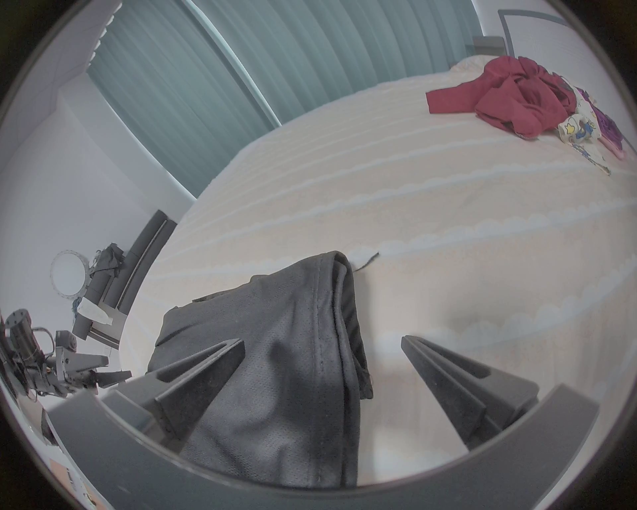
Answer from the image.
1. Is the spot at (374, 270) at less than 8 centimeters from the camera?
no
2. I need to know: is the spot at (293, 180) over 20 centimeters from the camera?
yes
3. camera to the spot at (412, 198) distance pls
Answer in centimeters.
roughly 15.7 centimeters
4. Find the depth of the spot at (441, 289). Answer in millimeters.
roughly 103 millimeters
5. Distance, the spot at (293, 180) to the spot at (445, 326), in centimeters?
roughly 31.3 centimeters
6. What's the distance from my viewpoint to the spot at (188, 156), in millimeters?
roughly 1468 millimeters
